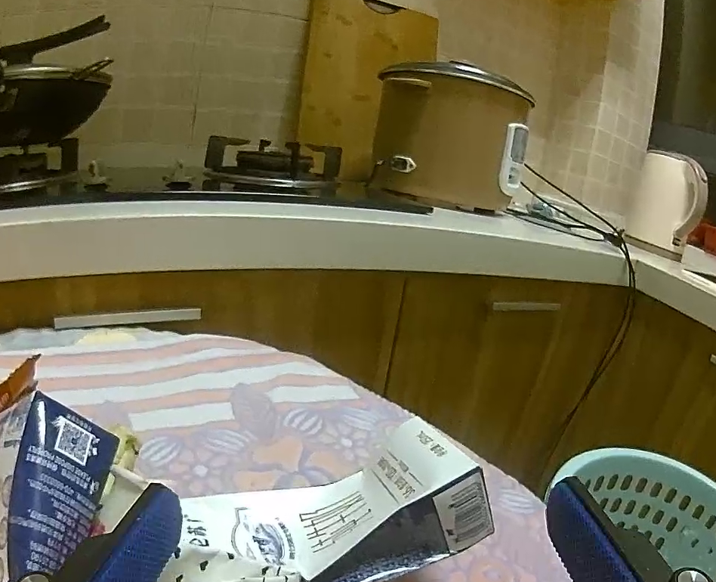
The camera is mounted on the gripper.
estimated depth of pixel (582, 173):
113.0 cm.
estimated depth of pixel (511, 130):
67.8 cm.
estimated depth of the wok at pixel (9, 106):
40.9 cm.
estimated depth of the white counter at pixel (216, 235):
39.6 cm.
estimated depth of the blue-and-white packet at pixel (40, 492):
10.8 cm.
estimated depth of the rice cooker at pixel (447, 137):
67.5 cm.
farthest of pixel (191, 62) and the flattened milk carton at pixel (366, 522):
Pixel (191, 62).
